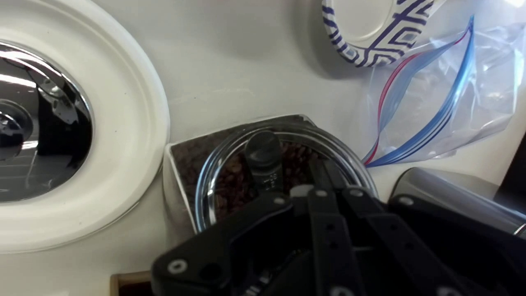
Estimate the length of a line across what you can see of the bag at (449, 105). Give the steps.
Actual size ≈ 13.1 cm
Endpoints: (420, 45), (468, 143)
Size in the image = √((468 − 420)² + (143 − 45)²) = 109 px
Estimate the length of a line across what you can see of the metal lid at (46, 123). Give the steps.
Actual size ≈ 11.0 cm
Endpoints: (46, 61), (46, 192)
Size in the image = 192 − 61 = 131 px
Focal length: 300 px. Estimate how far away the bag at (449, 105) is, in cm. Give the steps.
Depth = focal length × actual size / size in the image = 300 × 13.1 / 109 = 36.1 cm
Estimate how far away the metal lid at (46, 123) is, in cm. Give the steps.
Depth = focal length × actual size / size in the image = 300 × 11.0 / 131 = 25.2 cm
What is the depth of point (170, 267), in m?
0.085
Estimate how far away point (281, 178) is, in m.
0.211
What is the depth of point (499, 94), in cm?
36.3
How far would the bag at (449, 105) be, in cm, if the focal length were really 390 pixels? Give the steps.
Depth = focal length × actual size / size in the image = 390 × 13.1 / 109 = 46.9 cm
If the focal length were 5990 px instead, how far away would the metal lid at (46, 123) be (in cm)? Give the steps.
Depth = focal length × actual size / size in the image = 5990 × 11.0 / 131 = 503.0 cm
